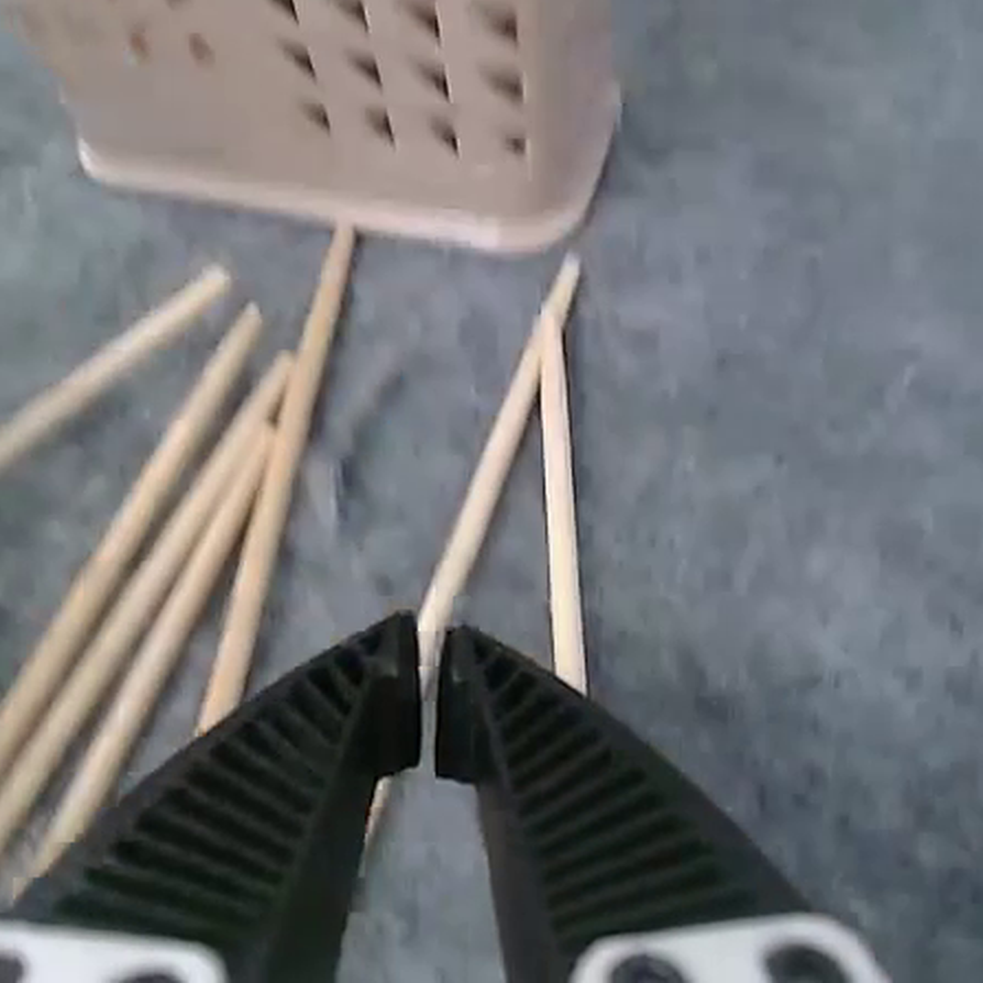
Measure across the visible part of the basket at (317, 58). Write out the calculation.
Actual size ≈ 14.0 cm
Opposite edges: (64, 90), (614, 90)
Size in the image = 614 - 64 = 550 px
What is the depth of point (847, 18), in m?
0.281
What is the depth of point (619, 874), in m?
0.084
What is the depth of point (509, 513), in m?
0.212
